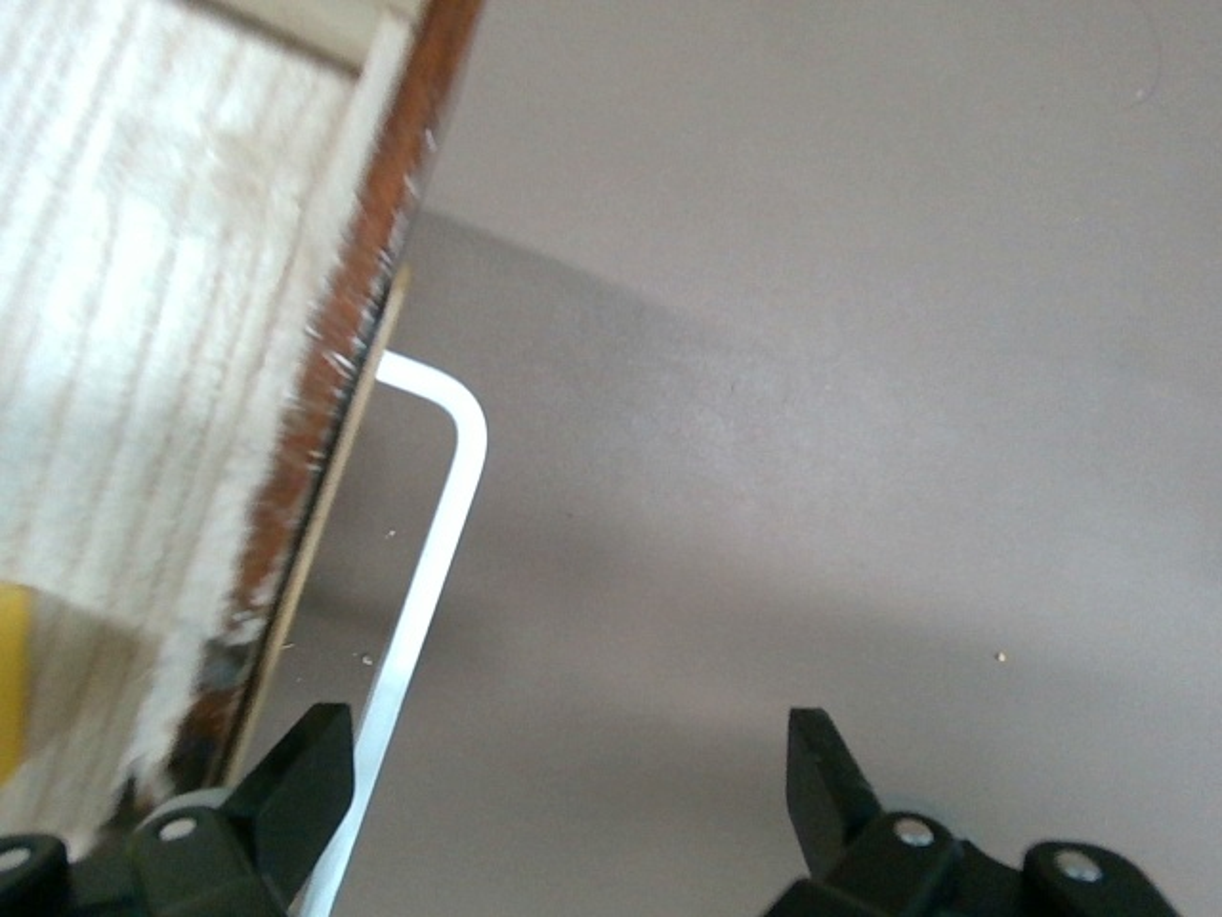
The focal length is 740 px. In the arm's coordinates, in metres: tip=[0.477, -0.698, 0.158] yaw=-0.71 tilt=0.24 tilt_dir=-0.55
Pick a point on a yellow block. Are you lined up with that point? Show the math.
Yellow block: pixel (14, 597)
Spot straight below the gripper: (505, 594)
Gap right in the picture ≈ -0.131 m
Gap up in the picture ≈ 0.033 m
Picture right, in the arm's axes = (cos(yaw), sin(yaw)) = (cos(-0.71), sin(-0.71)) = (0.758, -0.652)
Picture up, in the arm's axes = (-sin(yaw), cos(yaw)) = (0.652, 0.758)
Move = gap right * picture right + gap up * picture up = -0.131 * (0.758, -0.652) + 0.033 * (0.652, 0.758) = (-0.078, 0.110) m
New position = tip + move = (0.477, -0.698) + (-0.078, 0.110) = (0.399, -0.588) m
Length of the move = sqrt((-0.078)^2 + 0.110^2) = 0.135 m
Lined up (within 0.02 m)? 0.135 >= 0.02, so no
